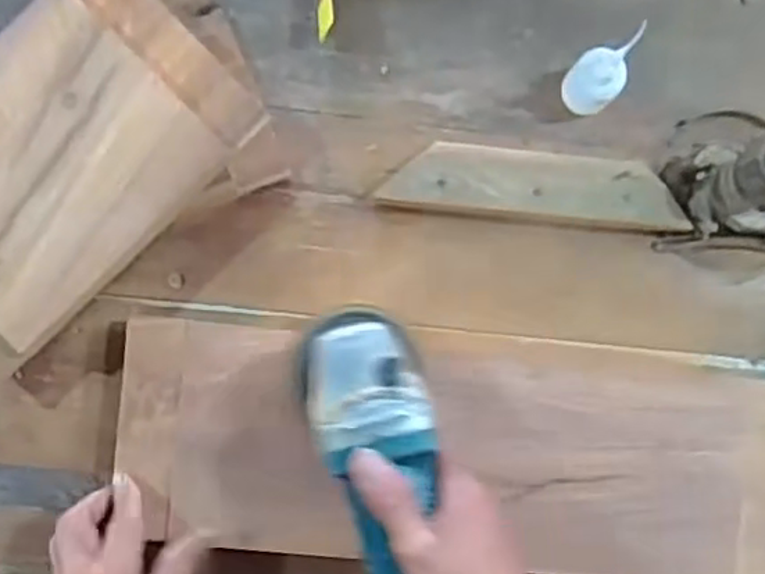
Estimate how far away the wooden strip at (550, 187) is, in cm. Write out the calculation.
Endpoints: (375, 190), (688, 221)
Real size ≈ 22.5 cm
Apparent size = √((688 - 375)² + (221 - 190)²) = 315 px
Focal length ≈ 820 px
Distance = focal length × real size / apparent size = 820 × 22.5 / 315 = 58.6 cm
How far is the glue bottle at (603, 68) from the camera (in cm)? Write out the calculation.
Endpoints: (647, 23), (564, 107)
Real size ≈ 8.3 cm
Apparent size = √((647 - 564)² + (107 - 23)²) = 118 px
Distance = focal length × real size / apparent size = 820 × 8.3 / 118 = 57.7 cm
